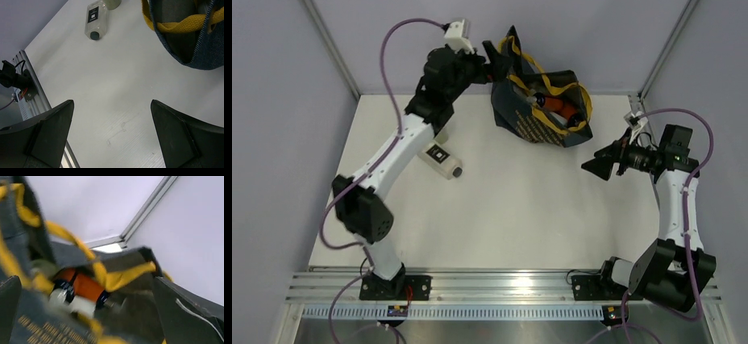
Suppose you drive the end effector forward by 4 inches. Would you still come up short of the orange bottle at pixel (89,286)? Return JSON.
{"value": true}
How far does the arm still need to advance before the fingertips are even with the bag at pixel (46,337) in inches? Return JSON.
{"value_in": 2.9}
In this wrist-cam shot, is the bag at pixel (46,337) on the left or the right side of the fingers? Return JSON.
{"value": "left"}
